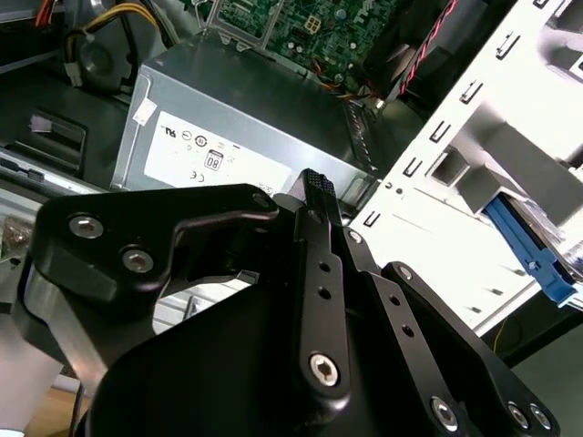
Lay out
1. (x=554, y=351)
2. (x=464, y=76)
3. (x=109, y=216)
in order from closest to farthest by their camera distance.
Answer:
1. (x=109, y=216)
2. (x=464, y=76)
3. (x=554, y=351)

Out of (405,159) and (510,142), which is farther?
(510,142)

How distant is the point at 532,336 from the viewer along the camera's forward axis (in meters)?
1.69

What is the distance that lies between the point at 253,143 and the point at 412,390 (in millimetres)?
158

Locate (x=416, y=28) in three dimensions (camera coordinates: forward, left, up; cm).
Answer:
(19.5, -6.9, 10.3)

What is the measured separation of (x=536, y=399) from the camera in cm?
8.6

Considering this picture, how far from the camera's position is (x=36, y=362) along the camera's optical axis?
368mm

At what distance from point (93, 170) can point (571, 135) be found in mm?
416

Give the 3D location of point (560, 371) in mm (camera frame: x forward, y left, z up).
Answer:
(1641, -1244, -715)

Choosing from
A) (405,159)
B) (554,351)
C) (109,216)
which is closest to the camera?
(109,216)

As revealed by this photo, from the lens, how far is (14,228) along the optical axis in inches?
17.39

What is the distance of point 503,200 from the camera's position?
1.110 ft

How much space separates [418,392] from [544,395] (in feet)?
7.05

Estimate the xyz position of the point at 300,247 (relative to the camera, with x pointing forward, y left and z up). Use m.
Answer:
(0.100, -0.003, -0.008)

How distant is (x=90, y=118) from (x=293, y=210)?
24.9 centimetres

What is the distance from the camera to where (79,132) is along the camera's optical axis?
0.666 ft

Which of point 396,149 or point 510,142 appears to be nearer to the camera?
point 396,149

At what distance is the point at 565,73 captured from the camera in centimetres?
31.2

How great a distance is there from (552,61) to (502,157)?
0.09m

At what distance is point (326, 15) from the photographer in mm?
283

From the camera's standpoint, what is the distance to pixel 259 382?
65 mm

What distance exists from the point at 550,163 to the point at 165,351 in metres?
0.31

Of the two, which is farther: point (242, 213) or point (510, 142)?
point (510, 142)
